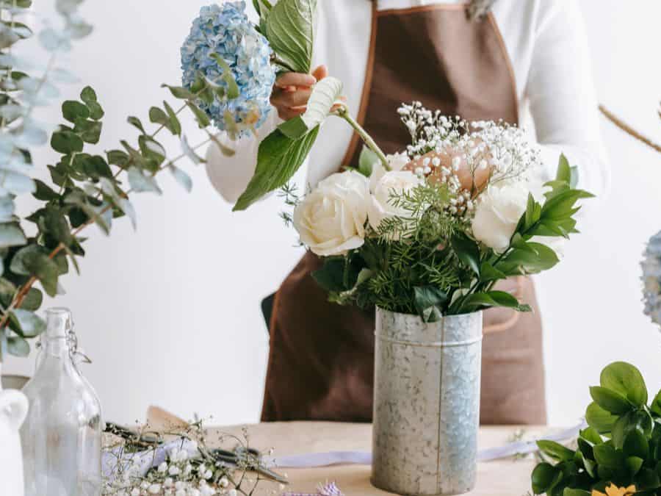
camera range to the small white flower cluster at <465, 149>: 4.7 feet
depth reading for the spot at <386, 34>: 6.7 feet
distance from the spot at <386, 34> to the scissors at <247, 461>: 2.7 feet
the galvanized metal vase at <427, 403> z distance from camera: 4.8 feet
depth of the scissors at <247, 461>: 4.9 feet
distance from the galvanized metal vase at <427, 403> to the small white flower cluster at <465, 149>: 0.9 feet
straight-line distance the spot at <563, 73> to the flower arrangement at <438, 220>: 2.3 feet
